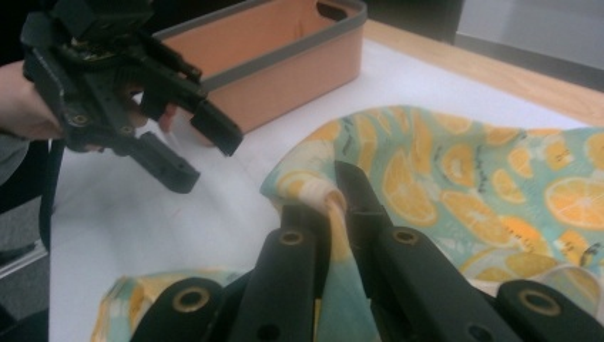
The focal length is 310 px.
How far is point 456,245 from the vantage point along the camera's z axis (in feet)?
0.720

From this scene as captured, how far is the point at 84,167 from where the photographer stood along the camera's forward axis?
1.228 ft

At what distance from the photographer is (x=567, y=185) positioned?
23.4 cm

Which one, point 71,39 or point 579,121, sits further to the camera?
point 579,121

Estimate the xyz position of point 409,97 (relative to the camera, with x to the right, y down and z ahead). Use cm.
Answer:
(13.3, -9.1, 37.8)

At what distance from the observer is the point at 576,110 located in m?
0.341

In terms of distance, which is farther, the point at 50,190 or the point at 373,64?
the point at 373,64

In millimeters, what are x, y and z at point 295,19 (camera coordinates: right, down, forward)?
(-9, -254, 512)

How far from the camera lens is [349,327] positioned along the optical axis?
64 mm

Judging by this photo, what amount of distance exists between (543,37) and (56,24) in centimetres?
174.5

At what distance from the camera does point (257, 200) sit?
0.301 meters

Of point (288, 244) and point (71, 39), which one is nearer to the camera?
point (288, 244)

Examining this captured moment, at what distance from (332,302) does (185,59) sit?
0.474 meters

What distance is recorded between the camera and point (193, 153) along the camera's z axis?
1.204 ft

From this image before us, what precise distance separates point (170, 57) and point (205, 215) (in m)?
0.144

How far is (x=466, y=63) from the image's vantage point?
1.446 ft

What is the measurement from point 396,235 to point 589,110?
1.330 feet

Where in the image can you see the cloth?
[428, 177]
